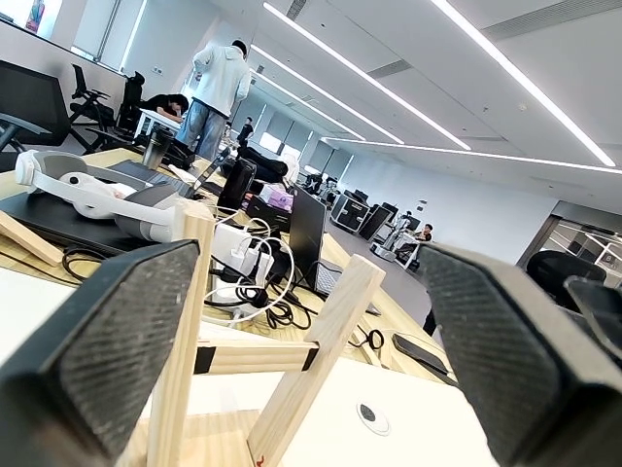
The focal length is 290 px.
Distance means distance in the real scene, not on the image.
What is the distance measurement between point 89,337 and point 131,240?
569 mm

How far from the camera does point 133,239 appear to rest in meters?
0.551

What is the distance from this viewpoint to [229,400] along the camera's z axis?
1.158ft

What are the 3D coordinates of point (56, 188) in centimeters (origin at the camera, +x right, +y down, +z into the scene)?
(-40.7, -8.4, 47.5)

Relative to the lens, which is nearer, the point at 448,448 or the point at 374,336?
the point at 448,448

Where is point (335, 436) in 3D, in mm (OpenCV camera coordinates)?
(35, 255, 385)

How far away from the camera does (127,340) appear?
0.207 feet

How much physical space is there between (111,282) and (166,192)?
0.562 m

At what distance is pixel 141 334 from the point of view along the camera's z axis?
67 millimetres

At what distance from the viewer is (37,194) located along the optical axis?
0.532 meters

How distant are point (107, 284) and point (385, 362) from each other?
0.657 m

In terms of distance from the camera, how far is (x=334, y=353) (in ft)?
0.906

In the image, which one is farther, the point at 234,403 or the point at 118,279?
the point at 234,403

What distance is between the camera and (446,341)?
0.079 meters

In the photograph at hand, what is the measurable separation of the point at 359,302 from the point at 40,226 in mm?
502

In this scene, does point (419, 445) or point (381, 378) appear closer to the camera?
point (419, 445)

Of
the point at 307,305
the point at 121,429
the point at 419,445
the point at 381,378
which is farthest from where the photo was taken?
the point at 307,305

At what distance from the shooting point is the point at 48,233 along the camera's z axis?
0.454 meters

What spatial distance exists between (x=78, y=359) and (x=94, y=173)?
74.5 centimetres

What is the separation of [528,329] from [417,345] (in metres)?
0.831

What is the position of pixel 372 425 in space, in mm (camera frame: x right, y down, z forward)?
(93, 272, 434)

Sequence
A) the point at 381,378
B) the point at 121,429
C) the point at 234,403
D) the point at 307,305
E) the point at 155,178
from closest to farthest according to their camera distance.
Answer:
the point at 121,429
the point at 234,403
the point at 381,378
the point at 307,305
the point at 155,178

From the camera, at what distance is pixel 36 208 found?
491 mm
